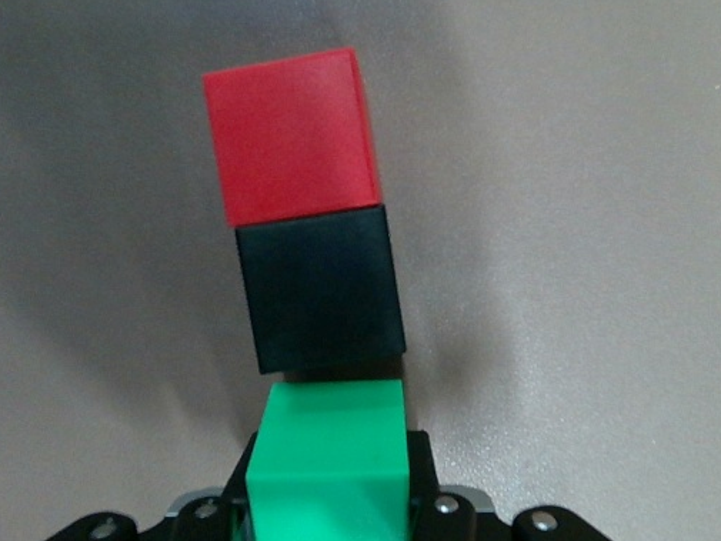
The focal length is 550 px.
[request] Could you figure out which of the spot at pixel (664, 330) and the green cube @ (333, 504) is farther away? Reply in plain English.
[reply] Of the spot at pixel (664, 330) and the green cube @ (333, 504), the one with the larger depth is the spot at pixel (664, 330).
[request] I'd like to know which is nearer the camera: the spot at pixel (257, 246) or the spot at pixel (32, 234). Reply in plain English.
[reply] Looking at the spot at pixel (257, 246) and the spot at pixel (32, 234), the camera sits closer to the spot at pixel (257, 246).
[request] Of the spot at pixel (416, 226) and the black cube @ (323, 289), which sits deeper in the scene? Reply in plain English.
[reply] Seen from the camera, of the spot at pixel (416, 226) and the black cube @ (323, 289) the further one is the spot at pixel (416, 226).
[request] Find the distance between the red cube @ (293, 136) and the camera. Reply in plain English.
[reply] The z-distance from the camera to the red cube @ (293, 136) is 12.2 cm.
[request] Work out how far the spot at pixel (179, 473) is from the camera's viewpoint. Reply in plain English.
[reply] The distance between the lens and the spot at pixel (179, 473) is 16.4 cm.
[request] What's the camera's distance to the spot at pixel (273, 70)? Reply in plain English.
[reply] The camera's distance to the spot at pixel (273, 70) comes out to 12.1 cm.
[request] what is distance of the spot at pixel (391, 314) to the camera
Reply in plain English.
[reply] The image puts the spot at pixel (391, 314) at a depth of 12.6 cm.
